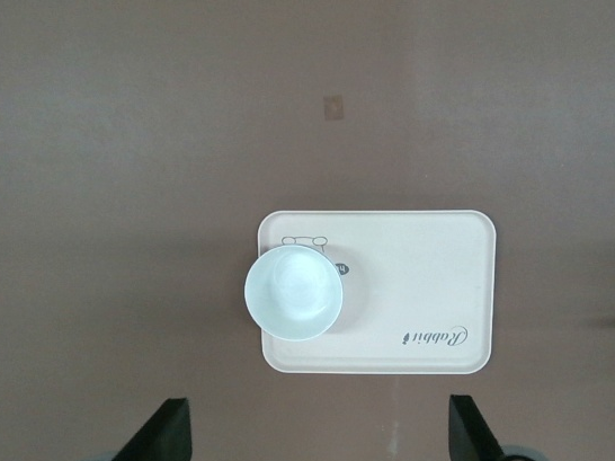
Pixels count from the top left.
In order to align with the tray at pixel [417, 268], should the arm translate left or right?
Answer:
Should be right.
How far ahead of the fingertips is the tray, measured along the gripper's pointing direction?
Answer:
40.8cm.
